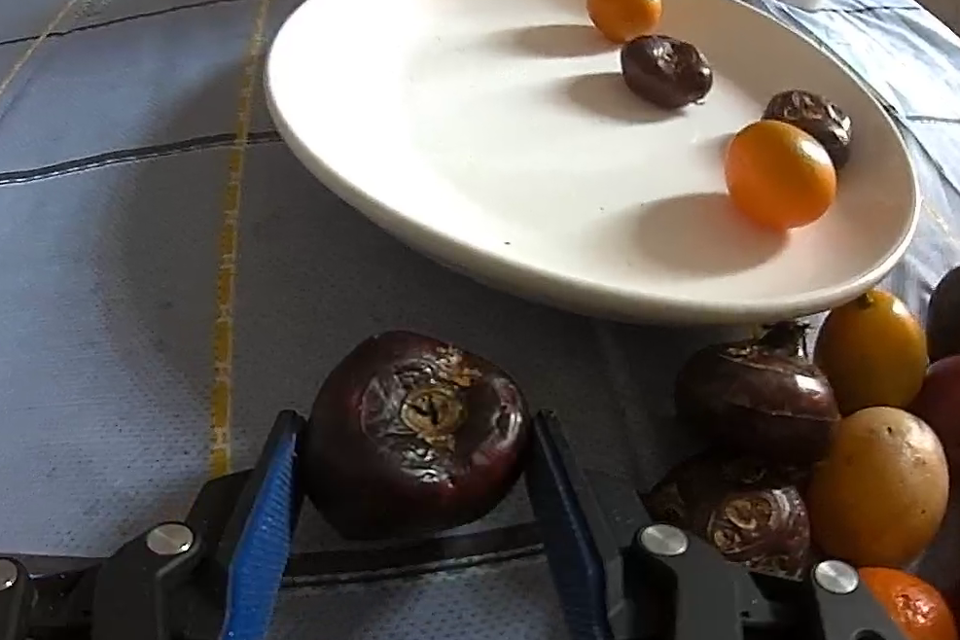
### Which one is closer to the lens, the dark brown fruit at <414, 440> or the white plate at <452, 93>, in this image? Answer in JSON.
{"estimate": "dark brown fruit"}

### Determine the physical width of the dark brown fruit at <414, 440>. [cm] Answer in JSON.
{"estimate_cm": 4.0}

